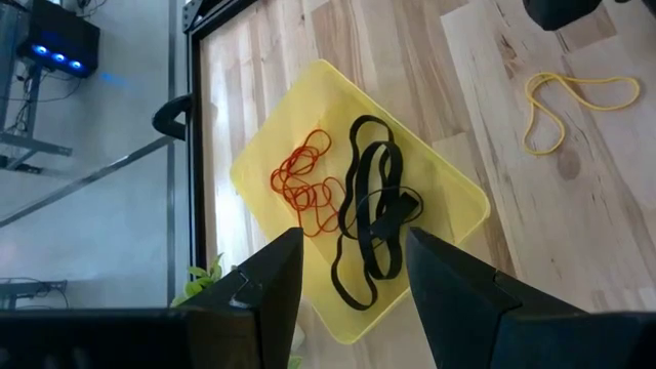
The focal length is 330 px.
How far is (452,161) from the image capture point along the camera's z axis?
34.2 centimetres

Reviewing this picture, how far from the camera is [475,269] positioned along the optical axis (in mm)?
75

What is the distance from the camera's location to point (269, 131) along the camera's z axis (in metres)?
0.418

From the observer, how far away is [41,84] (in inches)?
120.99

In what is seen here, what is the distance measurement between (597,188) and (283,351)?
1.013ft

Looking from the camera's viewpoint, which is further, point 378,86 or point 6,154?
point 6,154

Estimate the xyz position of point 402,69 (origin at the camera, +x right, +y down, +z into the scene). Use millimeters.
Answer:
(85, -139, 390)

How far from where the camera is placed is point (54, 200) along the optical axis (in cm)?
291.1

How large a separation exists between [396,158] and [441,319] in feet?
0.931

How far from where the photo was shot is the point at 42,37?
2684 mm

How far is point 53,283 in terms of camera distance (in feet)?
8.564

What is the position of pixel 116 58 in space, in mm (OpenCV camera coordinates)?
(-1807, -1086, 2773)

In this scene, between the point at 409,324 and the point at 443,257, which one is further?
the point at 409,324

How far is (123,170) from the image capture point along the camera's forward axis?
2.401 m

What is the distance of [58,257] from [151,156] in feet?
4.372

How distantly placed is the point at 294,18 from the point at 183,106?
0.239 metres

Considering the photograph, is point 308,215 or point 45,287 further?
point 45,287

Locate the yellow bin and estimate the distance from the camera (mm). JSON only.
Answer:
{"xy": [450, 195], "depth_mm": 337}
